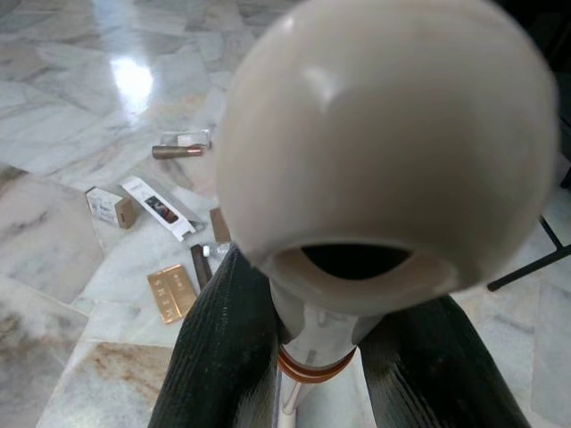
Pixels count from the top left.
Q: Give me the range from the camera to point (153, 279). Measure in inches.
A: In this image, the depth of point (153, 279) is roughly 34.0in.
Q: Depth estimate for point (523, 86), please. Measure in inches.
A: The depth of point (523, 86) is 2.4in.
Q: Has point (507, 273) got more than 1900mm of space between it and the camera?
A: no
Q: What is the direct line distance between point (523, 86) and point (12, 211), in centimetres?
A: Point (12, 211) lies at a distance from point (523, 86) of about 124.0cm.
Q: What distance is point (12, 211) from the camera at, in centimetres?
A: Point (12, 211) lies at roughly 100.1cm from the camera.
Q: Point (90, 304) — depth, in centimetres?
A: Seen from the camera, point (90, 304) lies at a depth of 83.1cm.
